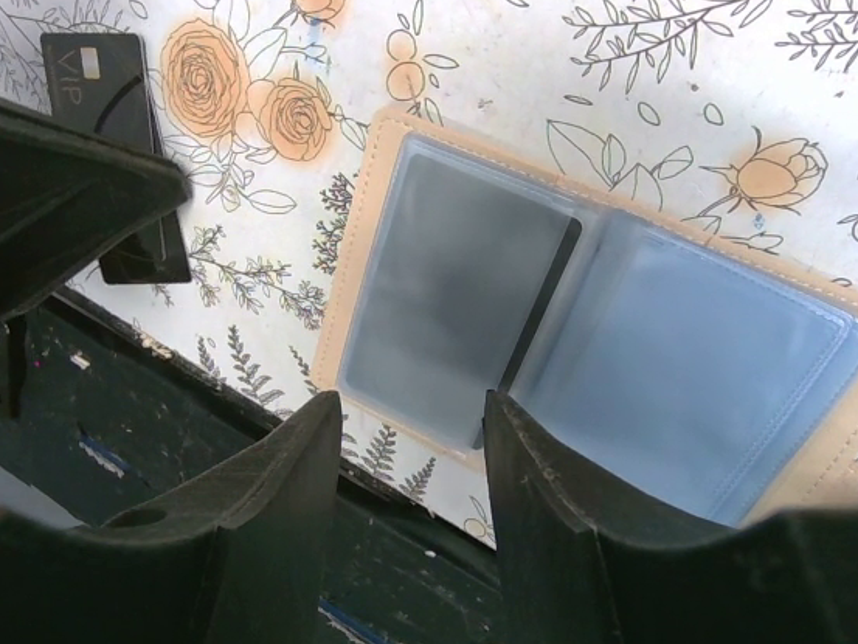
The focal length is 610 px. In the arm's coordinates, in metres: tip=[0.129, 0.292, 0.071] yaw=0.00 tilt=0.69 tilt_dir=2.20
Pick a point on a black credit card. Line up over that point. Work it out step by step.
Black credit card: at (96, 72)
Going straight down, the gripper lands at: (480, 346)
Error right in the picture ≈ -0.160 m
Error up in the picture ≈ 0.086 m
Picture right, in the arm's axes = (cos(yaw), sin(yaw)) = (cos(0.00), sin(0.00)) = (1.000, 0.000)
Picture up, in the arm's axes = (-sin(yaw), cos(yaw)) = (0.000, 1.000)
Move = error right * picture right + error up * picture up = -0.160 * (1.000, 0.000) + 0.086 * (0.000, 1.000) = (-0.160, 0.086) m
Goal = tip + move = (0.129, 0.292) + (-0.160, 0.086) = (-0.031, 0.378) m
Distance to move = sqrt((-0.160)^2 + 0.086^2) = 0.182 m
Already lined up (within 0.02 m)? 0.182 >= 0.02, so no
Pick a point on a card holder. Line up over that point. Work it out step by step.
Card holder: at (711, 371)
Going straight down, the gripper lands at: (480, 346)
Error right in the picture ≈ 0.066 m
Error up in the picture ≈ 0.004 m
Picture right, in the arm's axes = (cos(yaw), sin(yaw)) = (cos(0.00), sin(0.00)) = (1.000, 0.000)
Picture up, in the arm's axes = (-sin(yaw), cos(yaw)) = (0.000, 1.000)
Move = error right * picture right + error up * picture up = 0.066 * (1.000, 0.000) + 0.004 * (0.000, 1.000) = (0.066, 0.004) m
Goal = tip + move = (0.129, 0.292) + (0.066, 0.004) = (0.195, 0.296) m
Distance to move = sqrt(0.066^2 + 0.004^2) = 0.066 m
Already lined up (within 0.02 m)? 0.066 >= 0.02, so no
